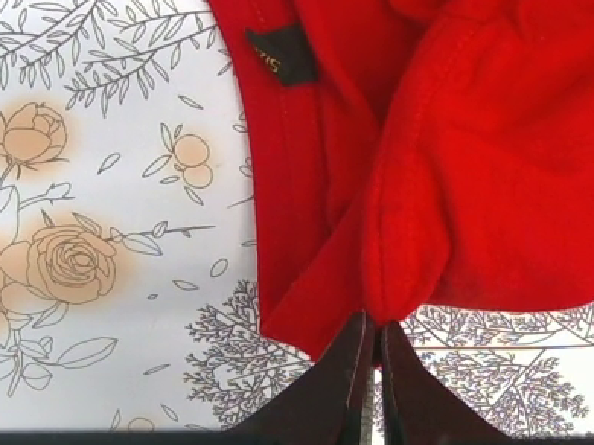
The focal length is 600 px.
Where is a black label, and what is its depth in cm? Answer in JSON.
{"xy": [285, 49], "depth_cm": 16.3}
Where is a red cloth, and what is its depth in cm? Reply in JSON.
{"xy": [585, 92], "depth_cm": 16.2}
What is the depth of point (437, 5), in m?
0.163
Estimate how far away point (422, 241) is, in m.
0.160
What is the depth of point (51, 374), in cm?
19.4
